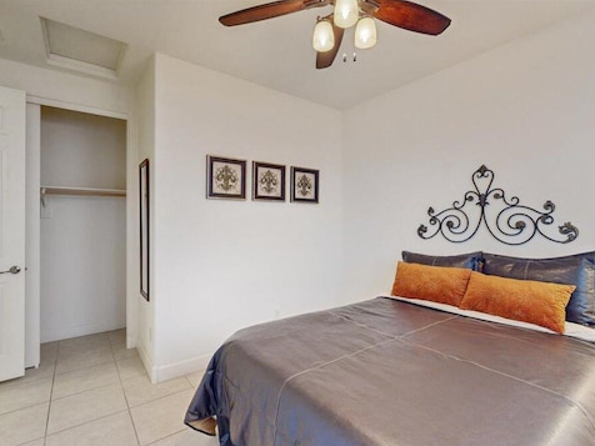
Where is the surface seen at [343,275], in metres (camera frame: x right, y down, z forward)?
(0.56, 0.65, 3.84)

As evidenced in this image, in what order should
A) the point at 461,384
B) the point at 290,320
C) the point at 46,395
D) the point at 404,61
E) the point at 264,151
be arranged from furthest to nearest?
the point at 264,151 → the point at 404,61 → the point at 46,395 → the point at 290,320 → the point at 461,384

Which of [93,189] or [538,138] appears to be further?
[93,189]

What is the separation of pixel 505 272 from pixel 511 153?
3.12 ft

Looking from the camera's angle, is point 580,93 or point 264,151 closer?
point 580,93

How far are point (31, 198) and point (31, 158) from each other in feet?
1.15

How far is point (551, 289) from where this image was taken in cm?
179

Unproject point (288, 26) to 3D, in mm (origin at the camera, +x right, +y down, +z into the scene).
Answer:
(-69, -1406, 2223)

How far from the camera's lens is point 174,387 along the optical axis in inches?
95.1

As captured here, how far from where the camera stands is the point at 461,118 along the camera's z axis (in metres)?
2.71

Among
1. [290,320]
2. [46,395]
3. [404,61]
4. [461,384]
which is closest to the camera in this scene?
[461,384]

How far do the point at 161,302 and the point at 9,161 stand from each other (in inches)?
64.3

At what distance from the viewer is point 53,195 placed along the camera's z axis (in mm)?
3283

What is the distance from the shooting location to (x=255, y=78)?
2975 millimetres

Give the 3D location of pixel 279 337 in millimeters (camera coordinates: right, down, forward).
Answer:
(-94, 591, 1589)

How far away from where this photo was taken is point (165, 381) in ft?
8.19

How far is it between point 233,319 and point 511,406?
2349 mm

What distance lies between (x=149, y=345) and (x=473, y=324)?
8.17 ft

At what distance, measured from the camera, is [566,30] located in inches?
84.1

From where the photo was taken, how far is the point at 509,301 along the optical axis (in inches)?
74.1

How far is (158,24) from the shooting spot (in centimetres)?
216

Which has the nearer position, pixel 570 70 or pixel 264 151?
pixel 570 70

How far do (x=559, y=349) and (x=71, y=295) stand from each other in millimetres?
4209
